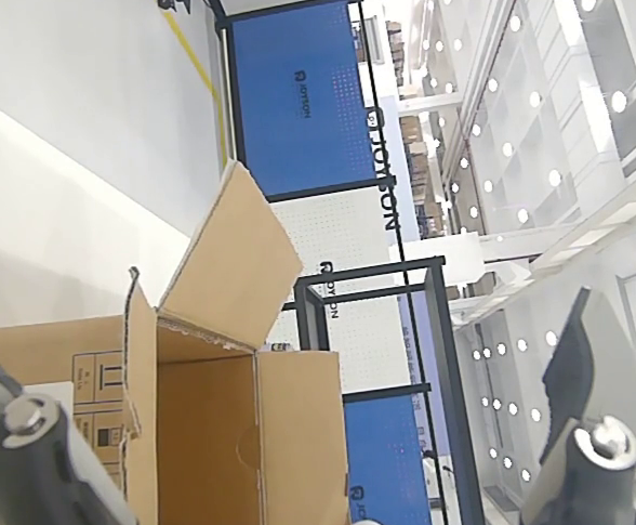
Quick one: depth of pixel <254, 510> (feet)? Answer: Somewhere near 1.9 ft.
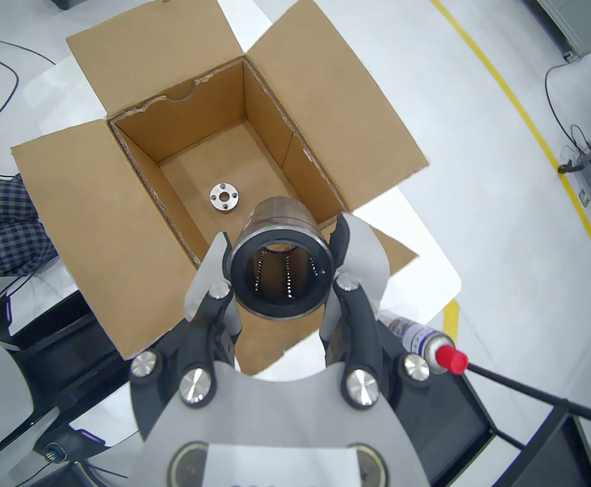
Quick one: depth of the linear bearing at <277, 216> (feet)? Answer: Somewhere near 0.4 ft.
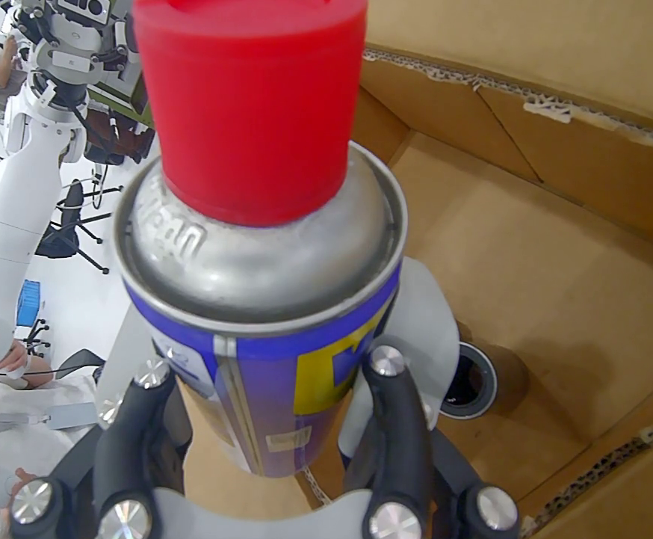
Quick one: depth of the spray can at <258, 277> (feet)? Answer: Somewhere near 0.2 ft.
